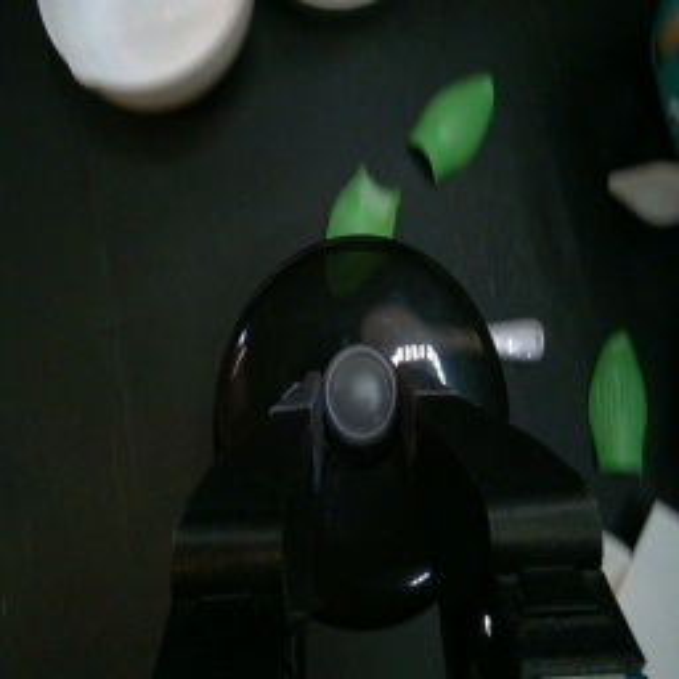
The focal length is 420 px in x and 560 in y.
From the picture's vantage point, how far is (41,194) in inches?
10.84

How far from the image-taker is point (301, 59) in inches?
11.58

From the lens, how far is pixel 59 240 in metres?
0.269

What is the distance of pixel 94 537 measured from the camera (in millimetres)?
235

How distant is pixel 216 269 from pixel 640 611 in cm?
28.3

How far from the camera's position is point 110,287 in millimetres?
263

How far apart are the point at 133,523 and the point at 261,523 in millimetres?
202

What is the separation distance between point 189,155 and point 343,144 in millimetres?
104

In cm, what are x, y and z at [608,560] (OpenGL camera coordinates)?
(14.8, -9.1, -22.6)

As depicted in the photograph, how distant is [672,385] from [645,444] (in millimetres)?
34

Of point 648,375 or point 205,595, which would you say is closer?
point 205,595

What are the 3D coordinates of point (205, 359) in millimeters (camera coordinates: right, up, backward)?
(-82, -9, -255)

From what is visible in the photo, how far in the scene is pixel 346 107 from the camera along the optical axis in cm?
28.7

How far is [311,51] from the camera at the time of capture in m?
0.295

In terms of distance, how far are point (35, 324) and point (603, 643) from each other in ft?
1.003

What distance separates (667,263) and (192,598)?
319mm

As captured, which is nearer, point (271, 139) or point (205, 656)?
point (205, 656)

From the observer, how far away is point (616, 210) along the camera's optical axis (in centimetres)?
27.5

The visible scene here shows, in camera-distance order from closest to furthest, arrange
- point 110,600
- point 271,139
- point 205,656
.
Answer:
point 205,656, point 110,600, point 271,139

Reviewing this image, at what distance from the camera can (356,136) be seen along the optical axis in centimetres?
28.3

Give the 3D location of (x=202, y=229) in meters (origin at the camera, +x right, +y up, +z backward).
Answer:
(-0.089, 0.054, -0.271)

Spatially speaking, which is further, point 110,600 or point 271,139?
point 271,139

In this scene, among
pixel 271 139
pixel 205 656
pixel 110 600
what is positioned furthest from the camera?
pixel 271 139
